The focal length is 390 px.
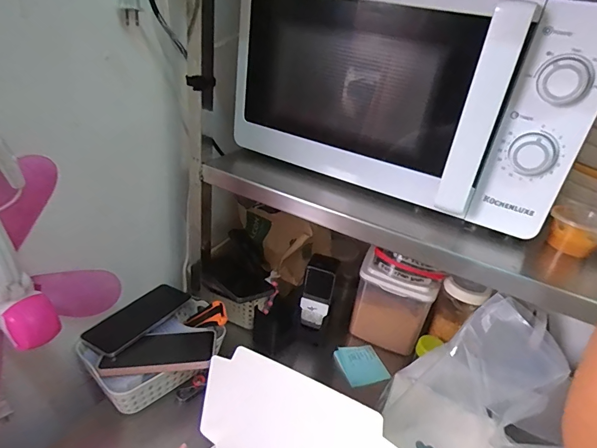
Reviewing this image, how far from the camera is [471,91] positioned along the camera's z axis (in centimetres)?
39.6

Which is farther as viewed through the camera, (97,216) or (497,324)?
(97,216)

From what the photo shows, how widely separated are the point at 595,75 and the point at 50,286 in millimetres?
630

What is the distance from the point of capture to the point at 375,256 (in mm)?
675

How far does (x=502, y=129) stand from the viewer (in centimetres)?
42.0

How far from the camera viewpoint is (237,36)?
527 mm

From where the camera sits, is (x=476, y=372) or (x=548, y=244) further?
(x=548, y=244)

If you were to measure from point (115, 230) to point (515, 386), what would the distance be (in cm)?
66.2

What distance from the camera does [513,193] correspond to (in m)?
0.437

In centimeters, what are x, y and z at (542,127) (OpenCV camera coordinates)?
(25.2, -10.0, 40.0)

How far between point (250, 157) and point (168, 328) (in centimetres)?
30.1

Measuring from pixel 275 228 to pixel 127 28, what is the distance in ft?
1.255

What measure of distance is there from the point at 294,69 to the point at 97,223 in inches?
17.01

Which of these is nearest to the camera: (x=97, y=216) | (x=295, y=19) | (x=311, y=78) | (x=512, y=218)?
(x=512, y=218)

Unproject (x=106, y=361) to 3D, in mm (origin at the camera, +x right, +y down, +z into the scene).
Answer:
(-268, 192, 538)

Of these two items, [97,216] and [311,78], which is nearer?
[311,78]

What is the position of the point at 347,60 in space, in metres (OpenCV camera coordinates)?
(0.074, -0.249, 0.592)

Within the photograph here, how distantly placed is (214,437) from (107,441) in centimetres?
17.3

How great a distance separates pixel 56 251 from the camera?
2.258 feet

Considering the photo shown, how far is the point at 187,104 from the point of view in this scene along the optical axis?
53.6 centimetres

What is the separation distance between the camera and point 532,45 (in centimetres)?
37.8

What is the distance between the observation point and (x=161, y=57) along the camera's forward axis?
0.585 m

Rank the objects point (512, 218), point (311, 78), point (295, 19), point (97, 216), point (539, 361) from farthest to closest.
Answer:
point (97, 216) → point (311, 78) → point (295, 19) → point (512, 218) → point (539, 361)
